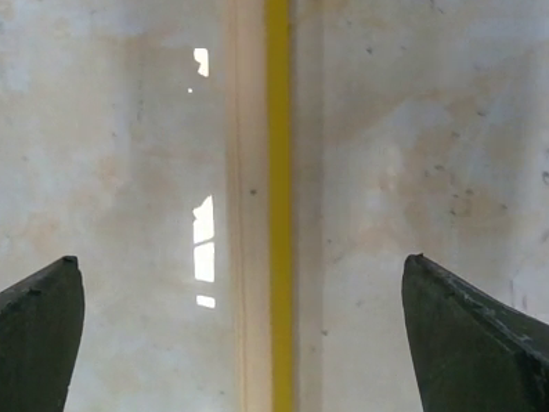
What's the camera depth reading for the point at (212, 133)? Approximately 0.214 metres
Say how far the point at (67, 205) is from the point at (148, 219). Approximately 0.040 metres
How far away does the point at (148, 219) sit from the point where this was shot? Approximately 0.234 metres
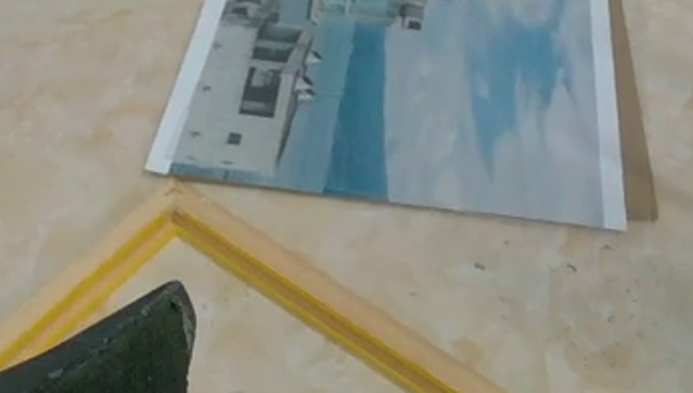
What's the camera depth reading for the point at (264, 217)? Approximately 0.534 metres
Say how far the point at (104, 13) is from the point at (653, 246). Approximately 0.410 metres
How far away does the point at (653, 246) sit from the point where this was shot? Approximately 0.529 metres
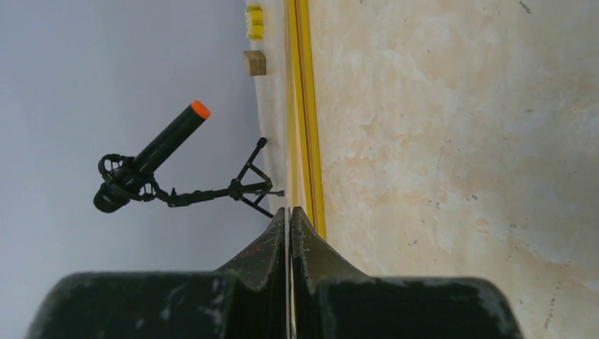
What's the camera depth reading for the point at (243, 156)? Approximately 0.739 metres
Say how far the point at (321, 244) is from the point at (243, 156). Approximately 0.660 metres
How far away does the point at (359, 177) sit from the point where this was shot? Approximately 0.270 metres
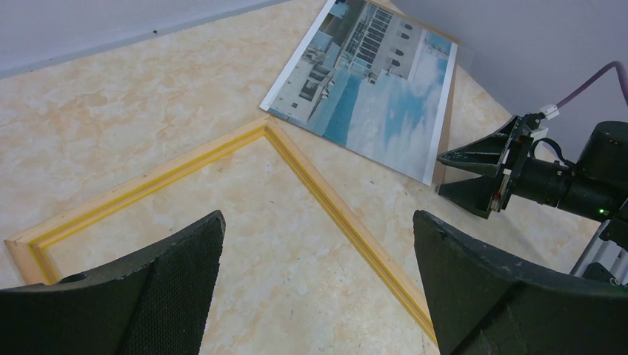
What's the camera depth reading for the point at (523, 206)? Approximately 0.546 metres
Say how far the point at (478, 325) is from the point at (120, 109). Approximately 0.500 metres
How far away does the point at (120, 109) sit from the point where this was shot? Approximately 0.444 metres
